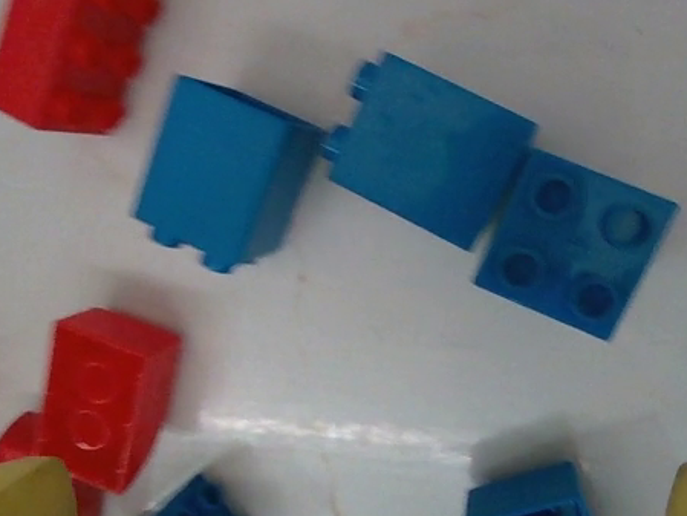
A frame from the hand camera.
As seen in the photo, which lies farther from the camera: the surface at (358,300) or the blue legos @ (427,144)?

the surface at (358,300)

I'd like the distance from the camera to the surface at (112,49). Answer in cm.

16.7 cm

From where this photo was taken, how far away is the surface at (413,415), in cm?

17.7 cm

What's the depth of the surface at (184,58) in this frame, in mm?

180 mm

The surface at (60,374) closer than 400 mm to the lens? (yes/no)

yes

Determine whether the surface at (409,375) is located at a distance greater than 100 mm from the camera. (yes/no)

yes

